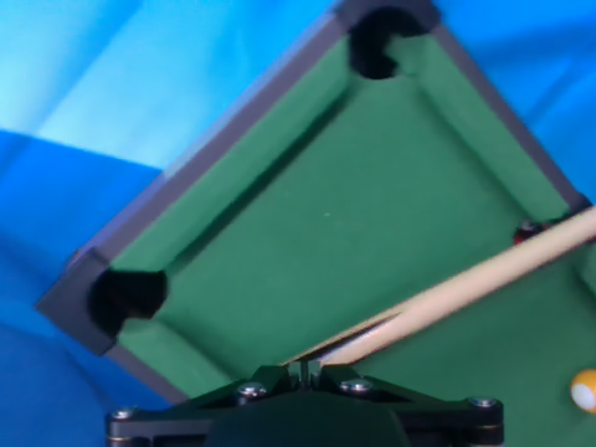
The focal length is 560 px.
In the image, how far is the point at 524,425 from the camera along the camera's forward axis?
0.35m

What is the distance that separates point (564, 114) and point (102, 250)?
29.4cm

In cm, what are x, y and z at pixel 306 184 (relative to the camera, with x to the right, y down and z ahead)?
(0.4, -2.0, 28.9)

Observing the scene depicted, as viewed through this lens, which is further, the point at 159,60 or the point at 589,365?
the point at 589,365

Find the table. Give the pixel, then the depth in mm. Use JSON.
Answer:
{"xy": [324, 212], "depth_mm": 294}

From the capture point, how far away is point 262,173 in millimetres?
283

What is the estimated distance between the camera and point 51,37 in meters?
0.30

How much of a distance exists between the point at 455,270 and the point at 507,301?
4.0 centimetres

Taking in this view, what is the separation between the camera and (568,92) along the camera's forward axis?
35.8 cm

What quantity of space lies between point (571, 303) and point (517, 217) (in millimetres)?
69

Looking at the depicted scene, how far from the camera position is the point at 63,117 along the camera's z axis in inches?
12.24

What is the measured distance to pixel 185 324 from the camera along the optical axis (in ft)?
0.97

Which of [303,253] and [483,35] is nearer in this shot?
[303,253]

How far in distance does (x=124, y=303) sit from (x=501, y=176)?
204mm

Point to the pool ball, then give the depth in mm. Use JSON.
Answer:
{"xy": [591, 391], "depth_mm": 328}

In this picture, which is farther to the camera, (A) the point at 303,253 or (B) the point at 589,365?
(B) the point at 589,365

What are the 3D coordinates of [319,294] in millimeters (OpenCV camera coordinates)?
(12, 39, 305)

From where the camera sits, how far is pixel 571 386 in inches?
13.40

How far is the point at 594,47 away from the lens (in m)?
0.35

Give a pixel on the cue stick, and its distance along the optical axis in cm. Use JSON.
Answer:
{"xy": [510, 260], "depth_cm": 28.7}
